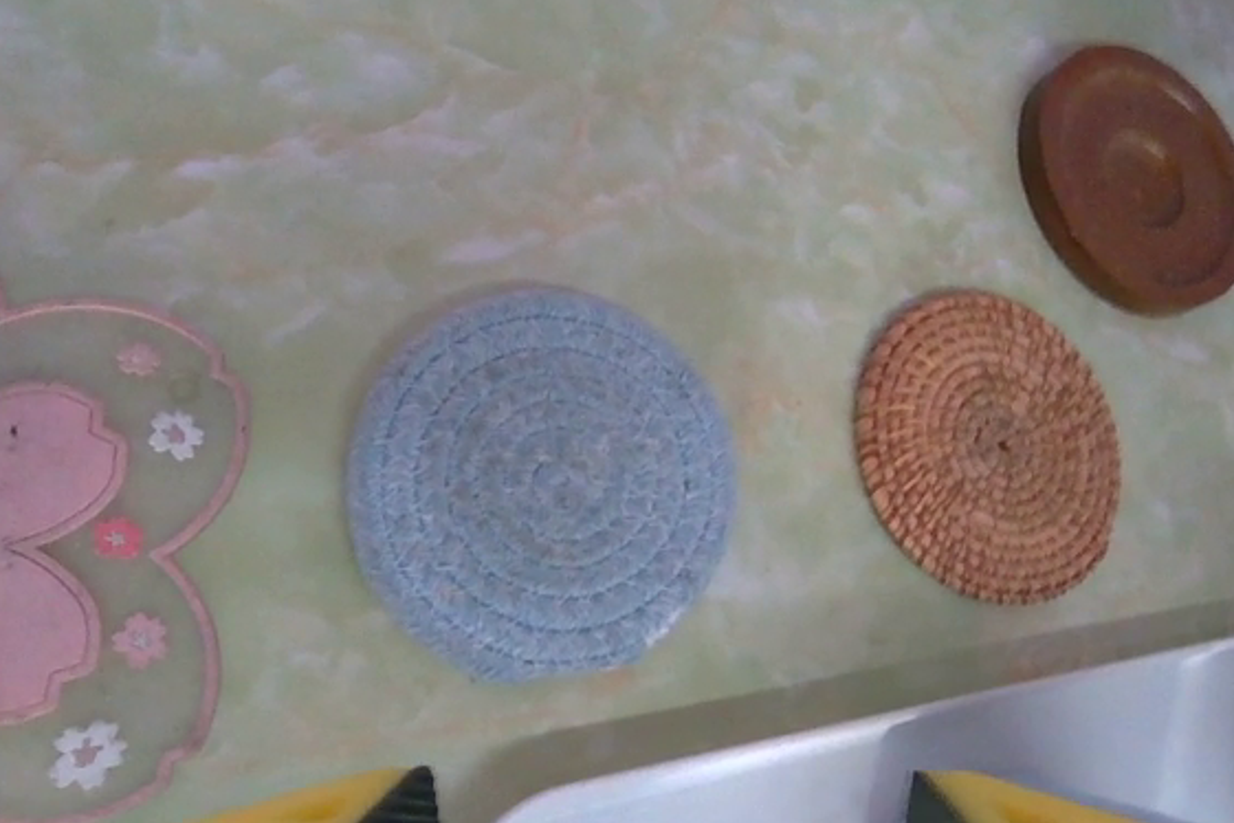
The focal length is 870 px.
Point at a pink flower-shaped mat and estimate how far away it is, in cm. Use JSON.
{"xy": [42, 555], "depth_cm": 19.4}
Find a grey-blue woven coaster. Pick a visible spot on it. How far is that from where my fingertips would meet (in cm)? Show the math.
Where the fingertips would meet: pixel (667, 758), depth ≈ 9.5 cm
Grey-blue woven coaster: pixel (540, 483), depth ≈ 23.1 cm
Forward = object depth − fingertip depth = 23.1 − 9.5 = 13.6 cm
Right of the fingertips ≈ -3.3 cm
Down from the fingertips ≈ -3.1 cm
Straight-line distance = √(forward² + right² + down²) = √(13.6² + (-3.3)² + (-3.1)²) = 14.3 cm
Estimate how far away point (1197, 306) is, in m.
0.34
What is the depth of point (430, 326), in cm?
23.0
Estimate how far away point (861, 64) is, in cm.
30.6
